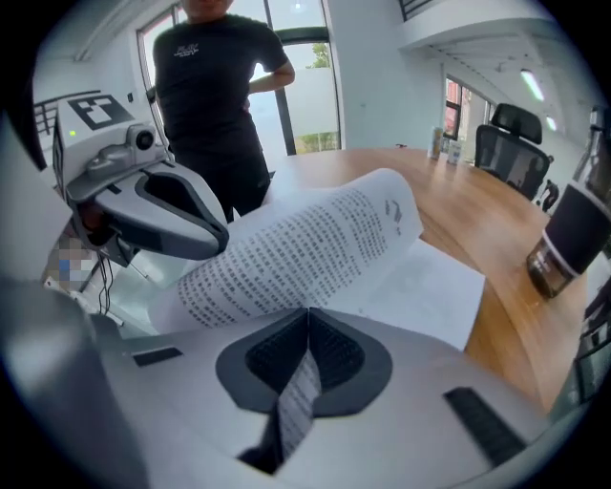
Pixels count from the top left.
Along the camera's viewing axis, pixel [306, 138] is 2.482 m out.
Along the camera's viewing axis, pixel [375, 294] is 0.117 m out.
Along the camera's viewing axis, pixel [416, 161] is 0.444 m out.
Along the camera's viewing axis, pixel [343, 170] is 0.413 m out.
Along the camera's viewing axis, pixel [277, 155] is 2.621 m out.
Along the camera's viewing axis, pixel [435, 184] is 0.282 m out.
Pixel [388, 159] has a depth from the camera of 0.470 m.
